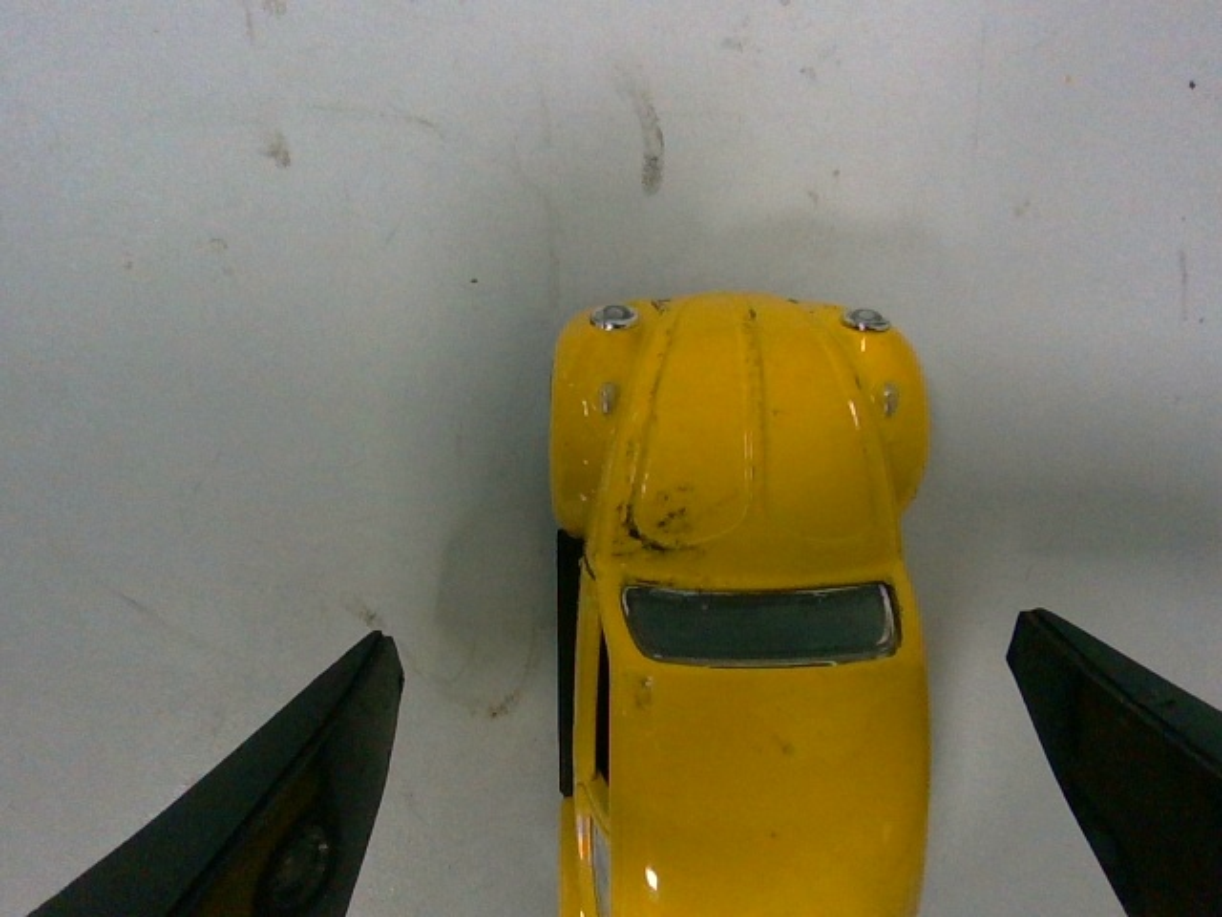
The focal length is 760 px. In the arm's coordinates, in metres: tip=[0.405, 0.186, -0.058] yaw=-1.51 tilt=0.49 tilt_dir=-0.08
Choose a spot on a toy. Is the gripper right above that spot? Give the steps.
Toy: at (747, 575)
Spot straight below the gripper: (671, 638)
Gap right in the image ≈ 0.006 m
Gap up in the image ≈ 0.011 m
Image right, in the arm's axes = (cos(yaw), sin(yaw)) = (cos(-1.51), sin(-1.51)) = (0.061, -0.998)
Image up, in the arm's axes = (-sin(yaw), cos(yaw)) = (0.998, 0.061)
Move = gap right · image right + gap up · image up = 0.006 · (0.061, -0.998) + 0.011 · (0.998, 0.061) = (0.011, -0.005) m
New position = tip + move = (0.405, 0.186) + (0.011, -0.005) = (0.416, 0.181) m
Distance to move = √(0.011² + (-0.005)²) = 0.012 m
Lined up (within 0.02 m)? 0.012 < 0.02, so yes
